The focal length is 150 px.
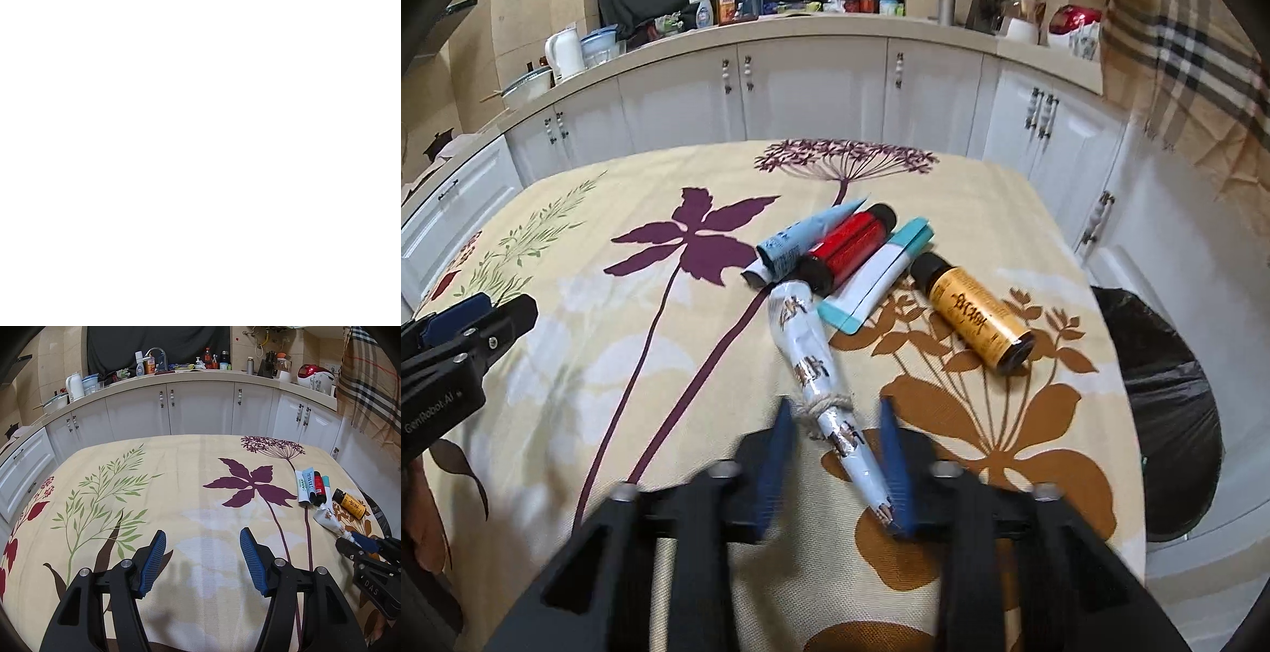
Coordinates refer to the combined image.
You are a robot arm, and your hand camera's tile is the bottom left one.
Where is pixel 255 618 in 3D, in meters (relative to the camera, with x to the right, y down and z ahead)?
(0.046, 0.108, 0.096)

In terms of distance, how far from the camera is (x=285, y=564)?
72 millimetres

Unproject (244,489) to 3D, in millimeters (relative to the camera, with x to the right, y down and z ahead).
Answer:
(59, -6, 211)

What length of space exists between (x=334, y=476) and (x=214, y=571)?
310 millimetres

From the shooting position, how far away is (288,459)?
0.899 feet

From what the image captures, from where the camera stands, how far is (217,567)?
0.443 ft

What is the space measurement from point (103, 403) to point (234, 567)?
1168 millimetres

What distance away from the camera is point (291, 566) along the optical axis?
0.069 metres

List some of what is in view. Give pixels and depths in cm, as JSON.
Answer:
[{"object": "white tube", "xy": [326, 518], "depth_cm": 15.2}, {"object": "floral tablecloth", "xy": [175, 489], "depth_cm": 21.3}]

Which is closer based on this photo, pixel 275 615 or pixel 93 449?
pixel 275 615

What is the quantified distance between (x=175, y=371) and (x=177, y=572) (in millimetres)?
1095

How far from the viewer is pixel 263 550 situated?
88mm

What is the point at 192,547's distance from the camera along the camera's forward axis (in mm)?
151

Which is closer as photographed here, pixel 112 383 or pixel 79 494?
pixel 79 494

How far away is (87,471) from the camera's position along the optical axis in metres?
0.261

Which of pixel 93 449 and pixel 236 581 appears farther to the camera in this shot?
pixel 93 449

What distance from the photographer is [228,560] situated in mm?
140

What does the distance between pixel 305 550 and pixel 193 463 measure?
0.216 meters
